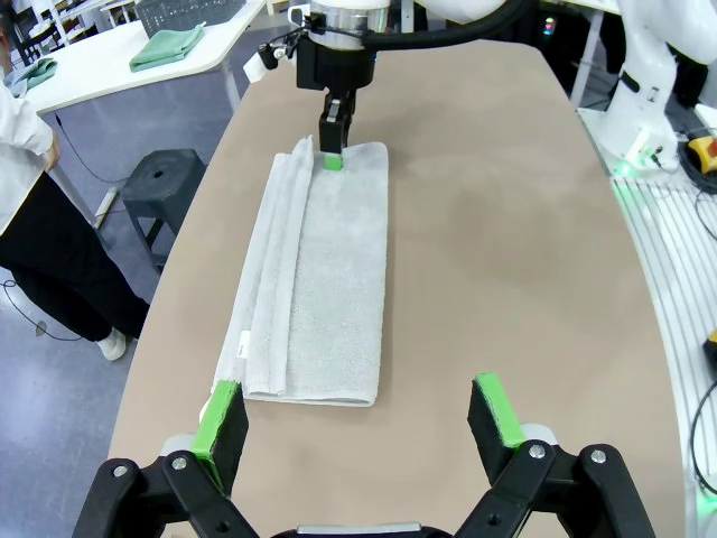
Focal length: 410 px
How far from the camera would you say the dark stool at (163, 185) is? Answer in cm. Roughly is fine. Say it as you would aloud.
one hundred twenty-seven centimetres
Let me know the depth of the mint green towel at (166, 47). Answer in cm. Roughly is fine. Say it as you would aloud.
eighty-three centimetres
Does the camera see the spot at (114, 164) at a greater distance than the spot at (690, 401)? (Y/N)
Y
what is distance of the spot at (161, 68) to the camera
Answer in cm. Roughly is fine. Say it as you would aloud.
eighty-three centimetres
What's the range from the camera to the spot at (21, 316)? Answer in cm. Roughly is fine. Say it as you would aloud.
one hundred fifty-one centimetres
